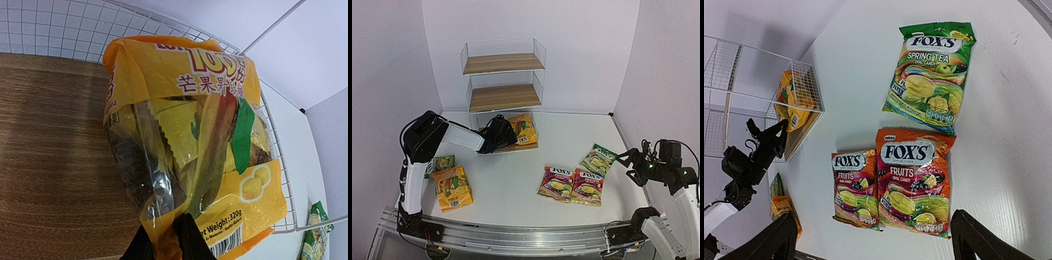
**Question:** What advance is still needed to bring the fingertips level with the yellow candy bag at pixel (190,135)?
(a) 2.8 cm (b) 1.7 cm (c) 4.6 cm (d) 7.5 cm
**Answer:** (b) 1.7 cm

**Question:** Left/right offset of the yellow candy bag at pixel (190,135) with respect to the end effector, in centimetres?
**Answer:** 1.1 cm to the right

